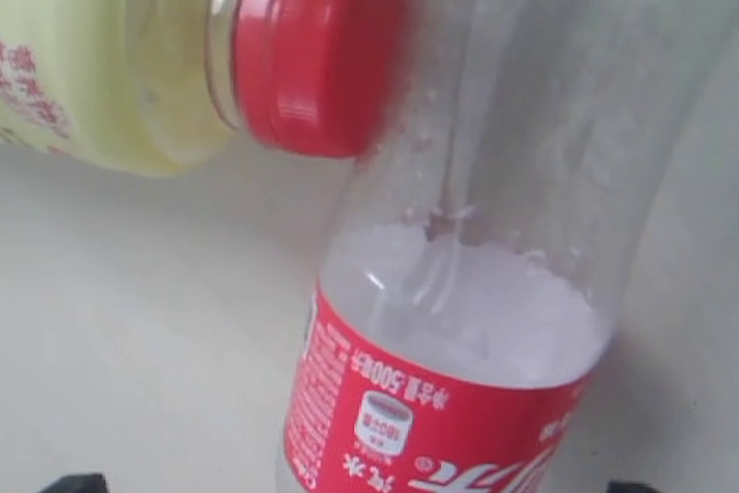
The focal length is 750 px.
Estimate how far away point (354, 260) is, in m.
0.136
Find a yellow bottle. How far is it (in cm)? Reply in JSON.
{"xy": [122, 84], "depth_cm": 13.5}
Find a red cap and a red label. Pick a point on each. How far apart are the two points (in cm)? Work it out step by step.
Red cap: at (316, 61), depth ≈ 12.9 cm
Red label: at (425, 458), depth ≈ 14.1 cm
Difference in the image plane ≈ 7.3 cm
Depth difference = 14.1 - 12.9 = 1.2 cm
Distance = sqrt(difference in the image plane^2 + depth difference^2) = sqrt(7.3^2 + 1.2^2) = 7.4 cm
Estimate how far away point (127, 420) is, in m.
0.265
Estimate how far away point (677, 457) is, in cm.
19.2
